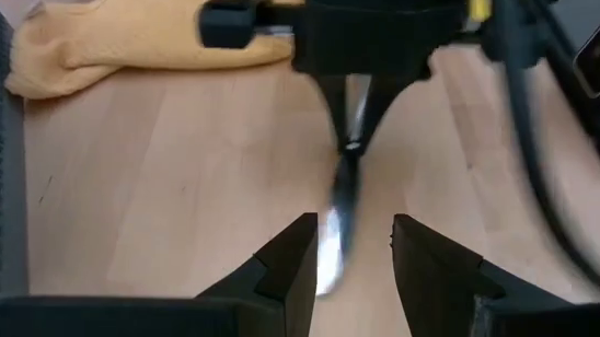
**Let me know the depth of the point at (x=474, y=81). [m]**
The depth is 0.294m.

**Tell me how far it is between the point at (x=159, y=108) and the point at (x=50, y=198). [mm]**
Around 103mm, point to point.

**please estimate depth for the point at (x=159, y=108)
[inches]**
Depth: 11.8in.

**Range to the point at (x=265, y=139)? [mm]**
That's 273mm.

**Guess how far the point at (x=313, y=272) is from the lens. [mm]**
That's 95mm.

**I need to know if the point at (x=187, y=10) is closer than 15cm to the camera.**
no

